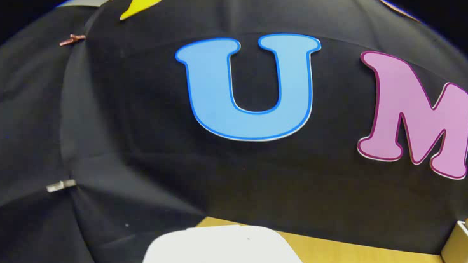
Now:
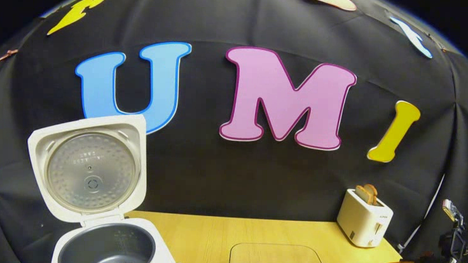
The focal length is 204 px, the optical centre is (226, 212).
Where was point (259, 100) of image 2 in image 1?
[401, 115]
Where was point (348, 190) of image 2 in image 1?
[458, 222]
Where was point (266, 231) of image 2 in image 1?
[379, 261]
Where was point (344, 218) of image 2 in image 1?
[449, 252]
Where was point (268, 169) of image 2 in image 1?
[397, 194]
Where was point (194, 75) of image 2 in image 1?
[326, 77]
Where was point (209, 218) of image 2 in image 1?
[321, 240]
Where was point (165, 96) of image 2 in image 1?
[296, 96]
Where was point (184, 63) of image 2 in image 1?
[315, 61]
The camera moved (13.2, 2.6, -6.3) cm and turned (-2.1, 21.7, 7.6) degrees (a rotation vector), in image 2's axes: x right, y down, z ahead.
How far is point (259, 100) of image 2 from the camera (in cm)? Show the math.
Match in image 1: (401, 115)
Lens distortion: too large to triangulate
Depth: about 43.2 cm
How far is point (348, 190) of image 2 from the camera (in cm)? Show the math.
Match in image 1: (458, 222)
Lens distortion: too large to triangulate
Depth: about 63.0 cm
